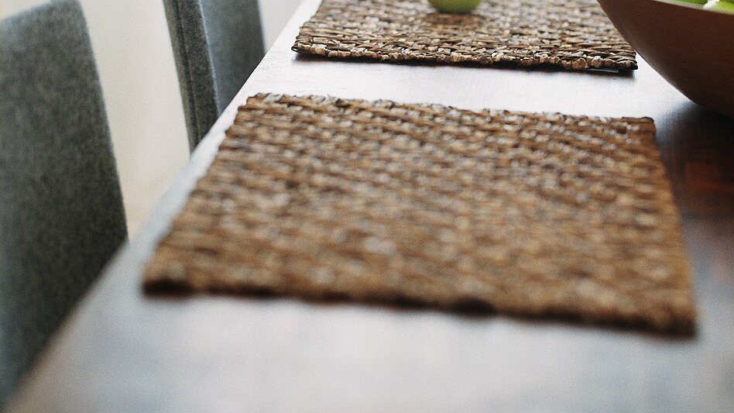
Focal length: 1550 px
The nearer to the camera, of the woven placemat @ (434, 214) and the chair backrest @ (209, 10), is the woven placemat.
